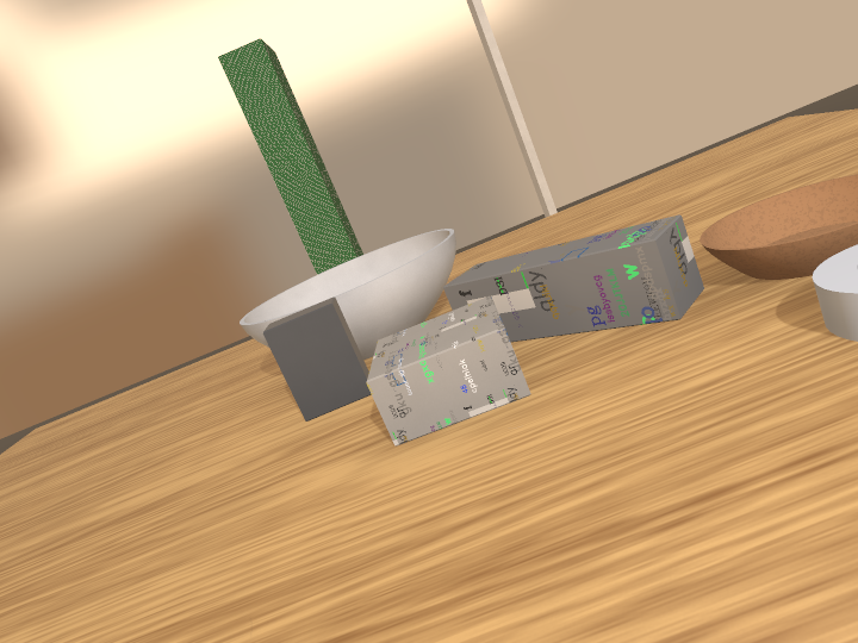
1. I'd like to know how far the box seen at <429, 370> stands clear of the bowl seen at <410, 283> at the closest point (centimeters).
~6.0 centimeters
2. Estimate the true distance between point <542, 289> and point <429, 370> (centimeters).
~9.1 centimeters
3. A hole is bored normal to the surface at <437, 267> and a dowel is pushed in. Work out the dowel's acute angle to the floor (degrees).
~28°
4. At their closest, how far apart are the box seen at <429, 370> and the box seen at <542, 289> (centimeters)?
~1.4 centimeters
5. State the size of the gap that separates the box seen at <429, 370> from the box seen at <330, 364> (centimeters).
~2.8 centimeters
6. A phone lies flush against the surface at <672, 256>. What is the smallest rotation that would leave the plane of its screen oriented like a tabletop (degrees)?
~90°
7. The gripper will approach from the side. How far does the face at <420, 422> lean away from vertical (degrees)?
~0°
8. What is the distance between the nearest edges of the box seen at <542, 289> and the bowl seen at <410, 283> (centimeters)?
~3.4 centimeters
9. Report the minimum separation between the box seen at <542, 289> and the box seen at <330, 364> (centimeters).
~6.2 centimeters
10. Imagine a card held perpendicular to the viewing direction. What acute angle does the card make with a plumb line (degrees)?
~13°
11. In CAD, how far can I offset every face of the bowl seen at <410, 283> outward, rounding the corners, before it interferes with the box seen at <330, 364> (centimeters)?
~1.2 centimeters
